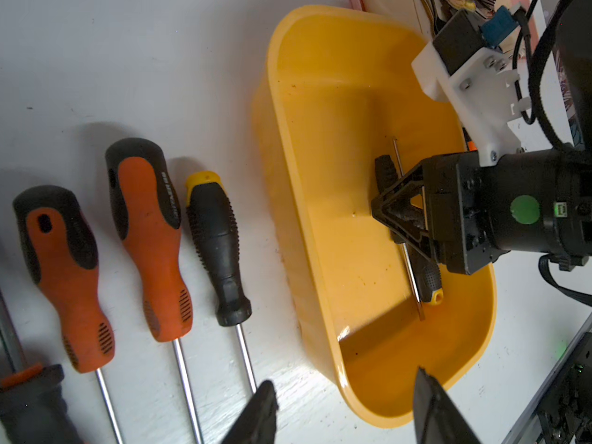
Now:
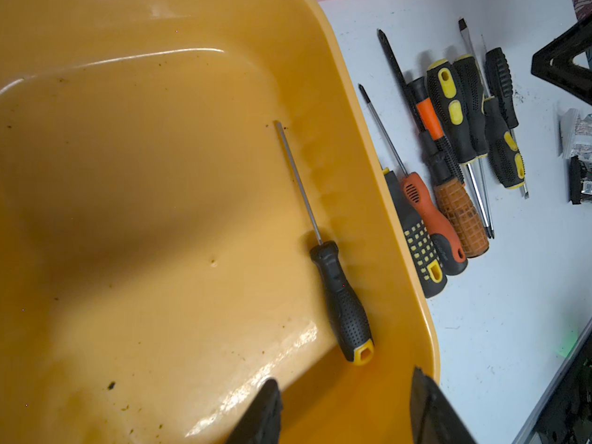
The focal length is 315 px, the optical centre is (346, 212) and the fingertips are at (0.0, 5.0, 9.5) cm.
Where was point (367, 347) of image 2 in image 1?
[440, 293]
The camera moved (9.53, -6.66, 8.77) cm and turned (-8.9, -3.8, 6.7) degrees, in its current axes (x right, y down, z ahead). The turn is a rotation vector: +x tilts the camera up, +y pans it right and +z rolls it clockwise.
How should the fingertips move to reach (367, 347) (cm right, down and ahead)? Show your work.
In image 1: (440, 293)
Lens distortion: small
Corrected for the turn = (440, 293) rotated by (8.9, 3.8, -6.7) degrees = (467, 231)
Shift in y = 231 − 347 = -116 px
Pixels from centre = 231 − 212 = 19 px
Depth = (focal length × move down − pixels from centre × move ahead) / shift = (315 × (-6.66) − 19 × 8.77) / (-116) = (-2097.9 − 166.63) / (-116) = -2264.53 / (-116) = 19.5 cm
Right of the camera ≈ 1.3 cm
Down from the camera ≈ 7.9 cm
From the fingertips = (right, down, depth) − fingertips = (1.3, 7.9, 19.5) − (0.0, 5.0, 9.5) = (1.3, 2.9, 10.0) cm
Is that point where the fingertips would close? no
